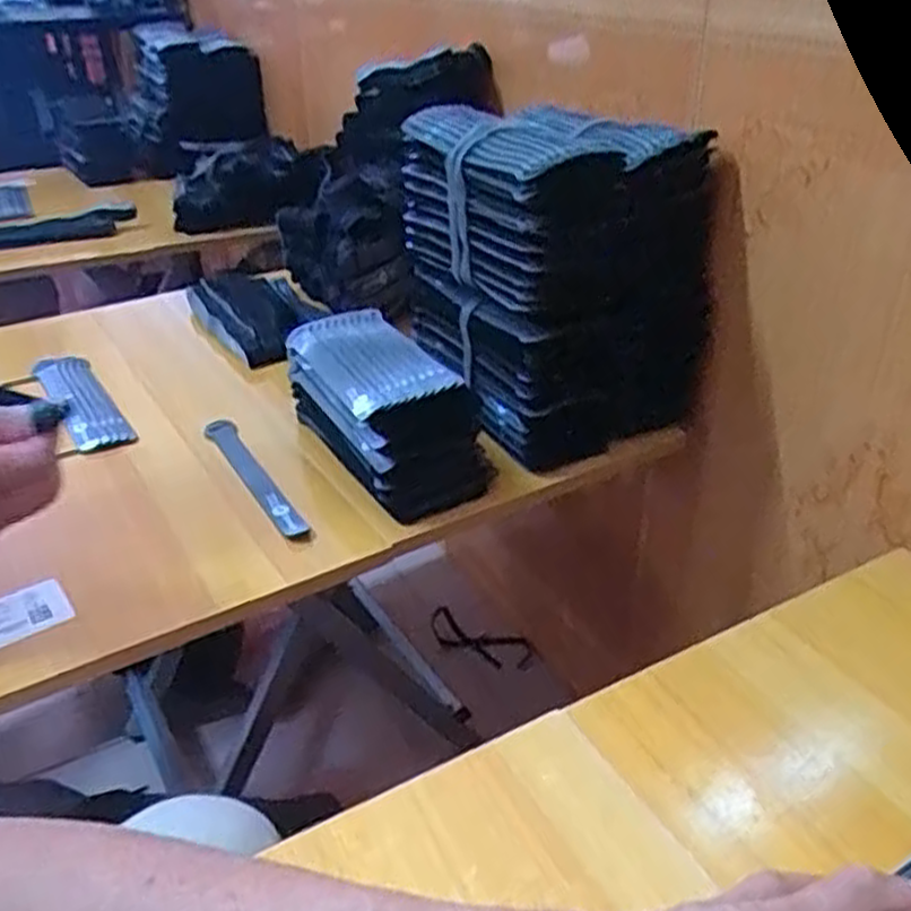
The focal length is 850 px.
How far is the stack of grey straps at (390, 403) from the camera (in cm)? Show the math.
Edge pixels: (306, 323), (476, 499)
Actual span: about 19.9 cm
Span in the image = sqrt((476 - 306)^2 + (499 - 323)^2) = 245 px
Distance = focal length * actual span / span in the image = 850 * 19.9 / 245 = 69.0 cm
